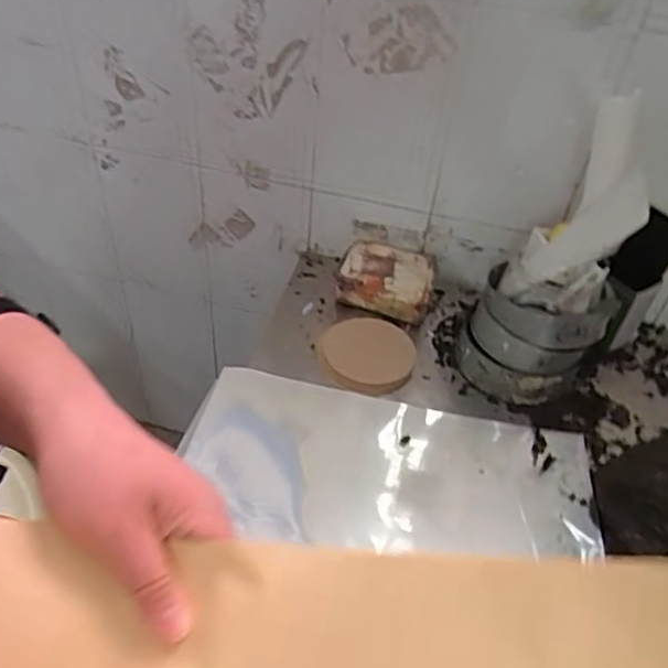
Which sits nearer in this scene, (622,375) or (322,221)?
(622,375)

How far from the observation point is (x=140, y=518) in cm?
27.7

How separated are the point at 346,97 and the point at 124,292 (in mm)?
601

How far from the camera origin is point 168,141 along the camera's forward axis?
105.9 cm

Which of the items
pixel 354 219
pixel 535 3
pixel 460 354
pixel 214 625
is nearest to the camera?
pixel 214 625

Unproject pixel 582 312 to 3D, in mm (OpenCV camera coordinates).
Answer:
(315, -23, 833)

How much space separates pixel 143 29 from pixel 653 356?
898 millimetres

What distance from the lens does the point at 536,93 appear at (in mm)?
887

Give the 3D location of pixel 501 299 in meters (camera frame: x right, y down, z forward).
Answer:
(0.222, -0.041, 0.872)

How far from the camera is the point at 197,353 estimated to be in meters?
1.306

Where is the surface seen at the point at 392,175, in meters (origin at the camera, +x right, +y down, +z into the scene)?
(0.087, -0.234, 1.005)

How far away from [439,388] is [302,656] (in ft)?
2.238

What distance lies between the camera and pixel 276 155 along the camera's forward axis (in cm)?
102.5

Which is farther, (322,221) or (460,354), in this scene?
(322,221)

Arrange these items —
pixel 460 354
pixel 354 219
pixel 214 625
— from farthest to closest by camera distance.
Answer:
pixel 354 219 > pixel 460 354 > pixel 214 625

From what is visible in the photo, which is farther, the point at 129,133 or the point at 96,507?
the point at 129,133

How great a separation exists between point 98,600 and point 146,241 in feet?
3.268

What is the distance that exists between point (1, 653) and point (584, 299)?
2.439ft

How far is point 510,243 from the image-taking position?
39.94 inches

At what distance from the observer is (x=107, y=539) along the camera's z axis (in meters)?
0.280

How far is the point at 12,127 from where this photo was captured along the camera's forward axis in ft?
3.645

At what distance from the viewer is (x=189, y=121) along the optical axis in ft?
3.374

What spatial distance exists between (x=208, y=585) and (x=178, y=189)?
3.053 ft
